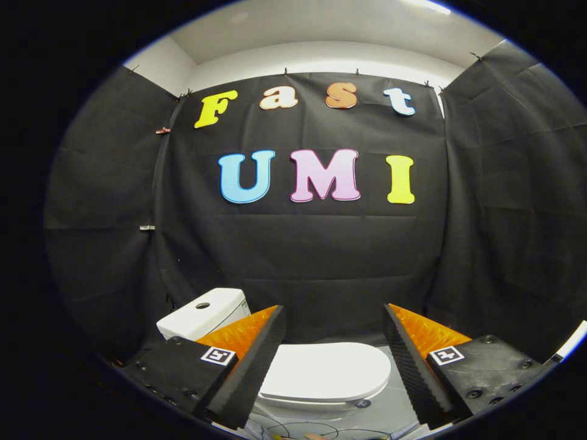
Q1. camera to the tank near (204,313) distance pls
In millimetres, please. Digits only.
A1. 419

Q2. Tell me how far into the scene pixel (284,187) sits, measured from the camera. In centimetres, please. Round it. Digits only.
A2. 95

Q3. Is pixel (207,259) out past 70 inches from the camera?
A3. no

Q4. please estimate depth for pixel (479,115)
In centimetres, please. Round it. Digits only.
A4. 62

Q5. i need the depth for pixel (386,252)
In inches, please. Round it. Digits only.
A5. 35

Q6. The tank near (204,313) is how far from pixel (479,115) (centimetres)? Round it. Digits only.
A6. 163

